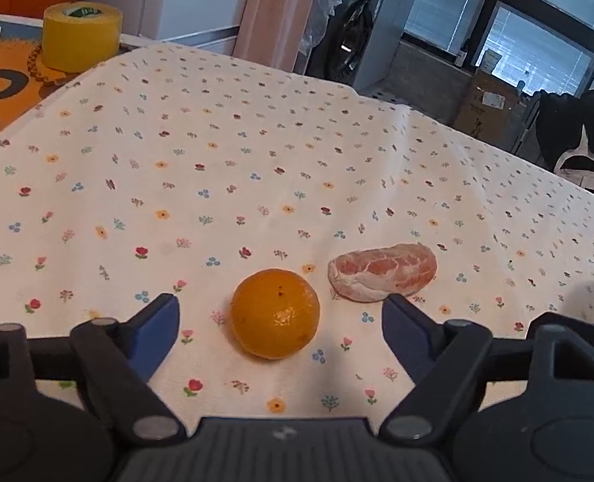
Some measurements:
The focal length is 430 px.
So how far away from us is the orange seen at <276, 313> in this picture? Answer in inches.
I'd say 6.9 in.
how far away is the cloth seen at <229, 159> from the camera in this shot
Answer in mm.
That's 297 mm.
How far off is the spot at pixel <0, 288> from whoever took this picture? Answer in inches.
The depth is 6.5 in.
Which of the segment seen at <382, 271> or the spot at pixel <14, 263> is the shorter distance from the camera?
The spot at pixel <14, 263>, by the look of it.
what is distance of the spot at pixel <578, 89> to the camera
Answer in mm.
Around 2185 mm.
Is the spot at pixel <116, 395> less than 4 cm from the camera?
No.
